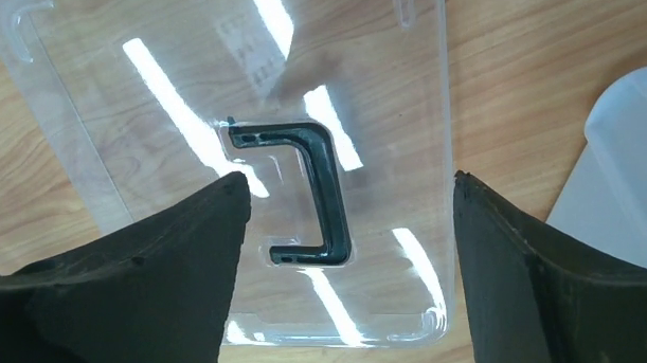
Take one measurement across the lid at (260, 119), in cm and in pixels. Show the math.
Actual size ≈ 19.3 cm
Edge pixels: (43, 131), (448, 110)
Apparent size = √((448 − 43)² + (131 − 110)²) = 406 px
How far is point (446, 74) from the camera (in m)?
0.184
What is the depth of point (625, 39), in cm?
17.0
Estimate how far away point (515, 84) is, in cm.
18.4
